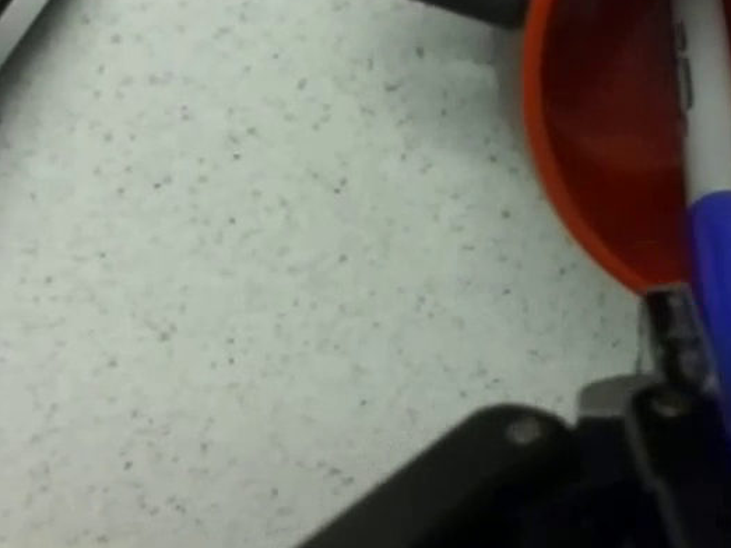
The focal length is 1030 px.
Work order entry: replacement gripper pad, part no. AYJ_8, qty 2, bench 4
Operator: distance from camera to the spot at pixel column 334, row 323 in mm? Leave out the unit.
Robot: 258
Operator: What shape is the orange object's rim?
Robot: The visible part of its rim is curved, like part of a circle.
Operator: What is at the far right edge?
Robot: A white and blue marker
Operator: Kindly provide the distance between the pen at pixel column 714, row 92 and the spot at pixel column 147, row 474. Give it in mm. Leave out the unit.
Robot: 167
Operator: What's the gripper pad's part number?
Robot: The part number is AYJ_8.
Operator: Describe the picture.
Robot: A close-up view of a speckled whitish surface with a black gripper at the bottom right, next to a white and blue marker and a round orange container.
